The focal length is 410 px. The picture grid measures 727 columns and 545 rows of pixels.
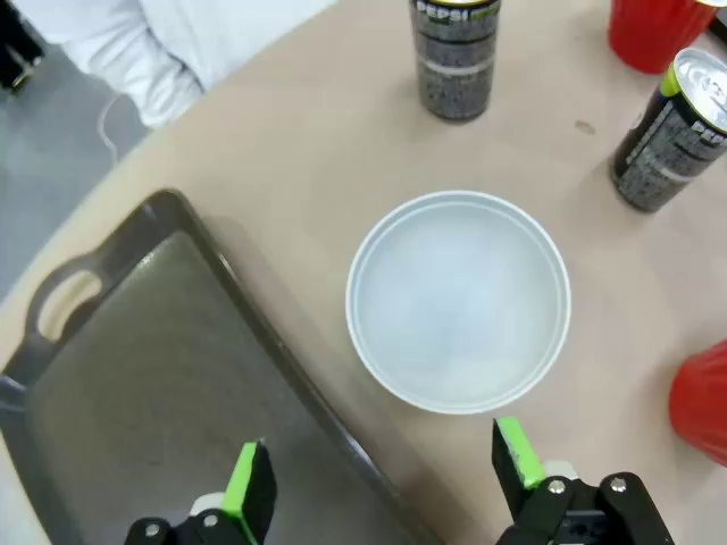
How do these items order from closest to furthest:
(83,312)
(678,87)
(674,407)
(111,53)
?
(678,87) < (674,407) < (83,312) < (111,53)

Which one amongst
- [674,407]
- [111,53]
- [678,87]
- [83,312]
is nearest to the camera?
[678,87]

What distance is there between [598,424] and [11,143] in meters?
2.21

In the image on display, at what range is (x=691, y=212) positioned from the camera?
24.5cm

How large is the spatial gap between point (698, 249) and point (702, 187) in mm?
59

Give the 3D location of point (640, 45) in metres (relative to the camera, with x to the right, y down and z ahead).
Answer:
(0.233, -0.192, 0.238)

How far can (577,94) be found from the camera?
0.884 feet

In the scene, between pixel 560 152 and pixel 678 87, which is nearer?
pixel 678 87

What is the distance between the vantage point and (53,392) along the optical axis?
24.2 centimetres

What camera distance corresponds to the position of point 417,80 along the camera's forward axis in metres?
0.26

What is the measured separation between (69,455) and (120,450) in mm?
56

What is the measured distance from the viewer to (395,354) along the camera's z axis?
229 mm

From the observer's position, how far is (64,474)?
232mm

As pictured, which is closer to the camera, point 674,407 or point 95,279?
point 674,407

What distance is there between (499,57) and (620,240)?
16.8cm

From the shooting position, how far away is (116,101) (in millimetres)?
1319

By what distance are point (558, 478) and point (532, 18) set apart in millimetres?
360

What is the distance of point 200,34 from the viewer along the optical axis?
0.33 m

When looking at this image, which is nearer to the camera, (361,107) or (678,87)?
(678,87)

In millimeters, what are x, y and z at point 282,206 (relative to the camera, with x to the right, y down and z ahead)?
(-47, -49, 263)

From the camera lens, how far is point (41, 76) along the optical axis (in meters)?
1.43

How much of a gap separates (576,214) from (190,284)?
26.0cm

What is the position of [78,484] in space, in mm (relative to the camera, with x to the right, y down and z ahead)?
(-203, 149, 229)
